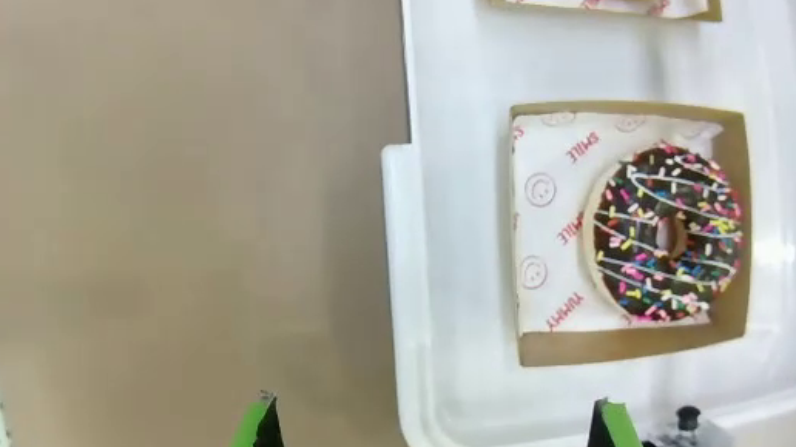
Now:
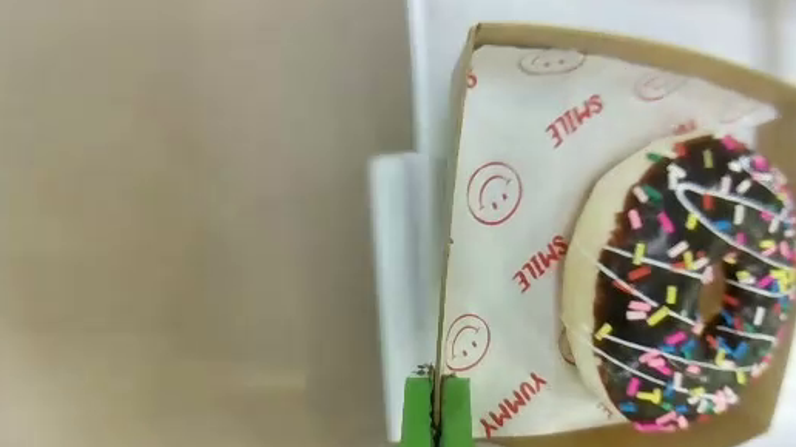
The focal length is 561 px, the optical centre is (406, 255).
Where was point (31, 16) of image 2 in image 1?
[134, 57]
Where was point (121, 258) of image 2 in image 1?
[198, 234]
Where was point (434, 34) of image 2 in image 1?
[422, 72]
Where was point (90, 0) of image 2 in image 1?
[182, 49]
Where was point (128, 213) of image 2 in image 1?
[207, 200]
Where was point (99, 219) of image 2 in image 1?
[183, 205]
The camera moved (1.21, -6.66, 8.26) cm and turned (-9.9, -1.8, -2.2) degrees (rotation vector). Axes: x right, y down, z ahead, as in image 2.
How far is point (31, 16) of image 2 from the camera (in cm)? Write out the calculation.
In image 1: (134, 57)
Lens distortion: too large to triangulate
Depth by eye: about 17.5 cm
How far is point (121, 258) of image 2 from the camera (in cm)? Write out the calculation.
In image 1: (198, 234)
Lens distortion: too large to triangulate
Depth by eye: about 20.5 cm
